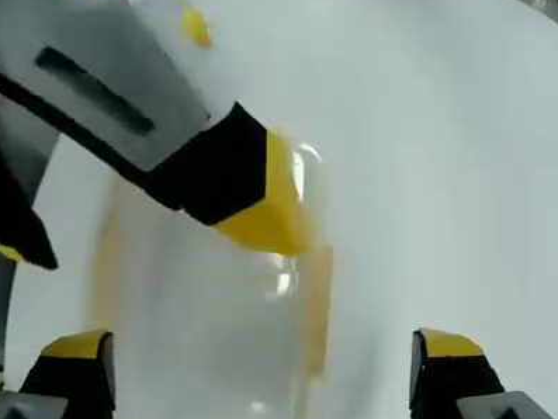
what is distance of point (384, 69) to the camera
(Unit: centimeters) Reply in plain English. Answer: From the lens, point (384, 69) is about 26.3 cm away.
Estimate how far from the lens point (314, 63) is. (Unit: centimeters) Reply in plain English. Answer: From the lens, point (314, 63) is about 26.4 cm away.
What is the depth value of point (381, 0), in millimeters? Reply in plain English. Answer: From the lens, point (381, 0) is about 306 mm away.
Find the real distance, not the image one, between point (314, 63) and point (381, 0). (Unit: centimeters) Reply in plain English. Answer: Measured point to point, point (314, 63) and point (381, 0) are 17.3 cm apart.
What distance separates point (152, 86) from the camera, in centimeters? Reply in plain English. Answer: In this image, the depth of point (152, 86) is roughly 4.5 cm.
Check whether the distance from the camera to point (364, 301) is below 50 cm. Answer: yes
